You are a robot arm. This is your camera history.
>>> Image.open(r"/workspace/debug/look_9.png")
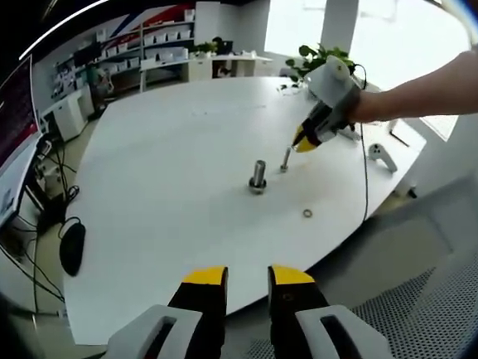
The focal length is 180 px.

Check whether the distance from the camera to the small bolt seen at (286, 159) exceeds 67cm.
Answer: nope
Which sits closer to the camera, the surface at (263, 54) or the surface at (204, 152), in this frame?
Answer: the surface at (204, 152)
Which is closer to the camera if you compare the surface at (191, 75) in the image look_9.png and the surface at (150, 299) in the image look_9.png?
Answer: the surface at (150, 299) in the image look_9.png
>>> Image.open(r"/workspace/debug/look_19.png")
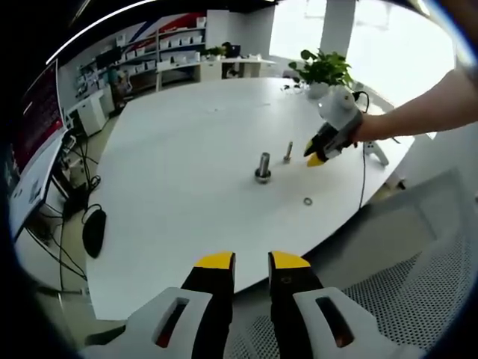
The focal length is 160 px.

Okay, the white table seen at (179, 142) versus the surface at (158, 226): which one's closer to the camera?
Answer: the surface at (158, 226)
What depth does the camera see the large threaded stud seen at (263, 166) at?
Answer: approximately 31.9cm
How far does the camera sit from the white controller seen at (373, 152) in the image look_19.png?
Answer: approximately 46.3cm
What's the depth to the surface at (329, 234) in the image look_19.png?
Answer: approximately 27.1cm
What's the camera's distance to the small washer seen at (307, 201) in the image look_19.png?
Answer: approximately 32.3cm
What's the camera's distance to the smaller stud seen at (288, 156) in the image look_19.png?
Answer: approximately 38.7cm
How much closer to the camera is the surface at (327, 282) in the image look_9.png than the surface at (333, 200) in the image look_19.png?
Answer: 11.0cm
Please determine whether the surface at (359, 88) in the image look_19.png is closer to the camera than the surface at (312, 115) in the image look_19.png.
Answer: nope
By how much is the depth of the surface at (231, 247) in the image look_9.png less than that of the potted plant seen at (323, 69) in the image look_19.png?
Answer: 42.1cm
